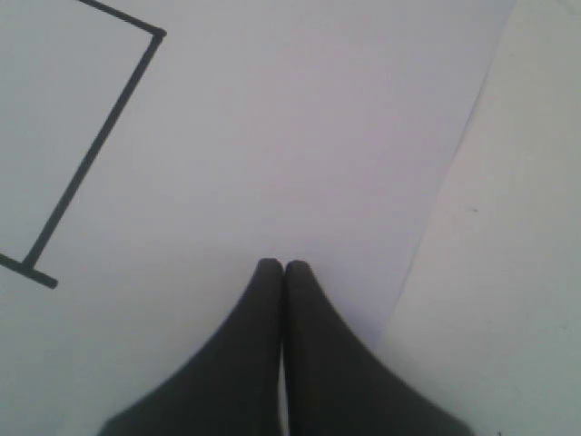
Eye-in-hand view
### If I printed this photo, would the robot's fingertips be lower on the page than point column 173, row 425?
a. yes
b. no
b

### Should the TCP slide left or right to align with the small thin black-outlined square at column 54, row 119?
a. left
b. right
a

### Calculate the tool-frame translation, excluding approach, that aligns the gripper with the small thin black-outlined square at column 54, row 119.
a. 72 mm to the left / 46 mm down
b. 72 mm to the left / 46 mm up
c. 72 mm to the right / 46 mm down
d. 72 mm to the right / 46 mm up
b

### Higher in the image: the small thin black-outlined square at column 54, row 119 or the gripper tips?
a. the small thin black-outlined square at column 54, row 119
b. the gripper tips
a

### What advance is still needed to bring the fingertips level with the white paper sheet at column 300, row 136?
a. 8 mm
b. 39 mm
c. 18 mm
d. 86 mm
b

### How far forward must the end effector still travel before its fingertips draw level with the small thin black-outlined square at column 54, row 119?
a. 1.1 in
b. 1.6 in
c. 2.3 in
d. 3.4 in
b

